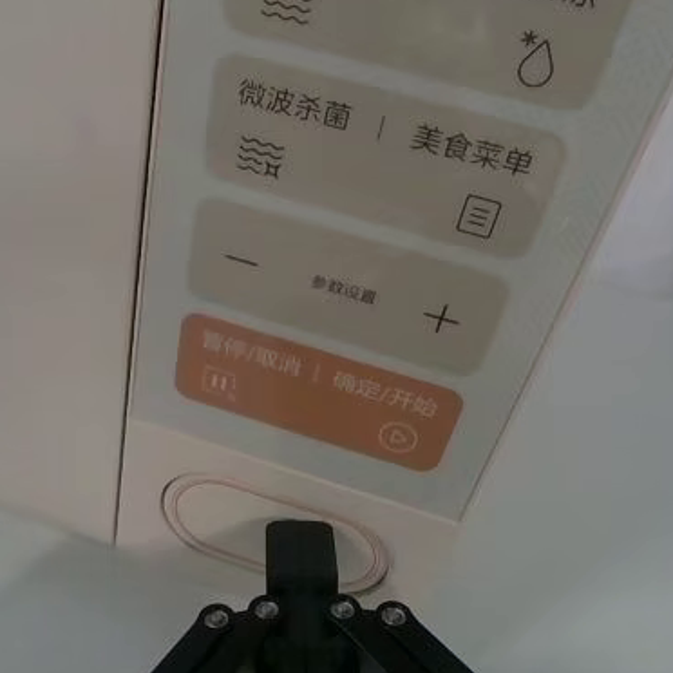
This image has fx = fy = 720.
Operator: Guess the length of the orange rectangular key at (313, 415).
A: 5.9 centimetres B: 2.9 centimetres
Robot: A
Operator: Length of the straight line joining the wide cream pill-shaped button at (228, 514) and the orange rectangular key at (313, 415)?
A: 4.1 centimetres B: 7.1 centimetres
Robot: A
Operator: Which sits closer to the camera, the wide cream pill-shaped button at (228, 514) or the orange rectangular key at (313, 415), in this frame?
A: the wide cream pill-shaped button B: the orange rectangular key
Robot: B
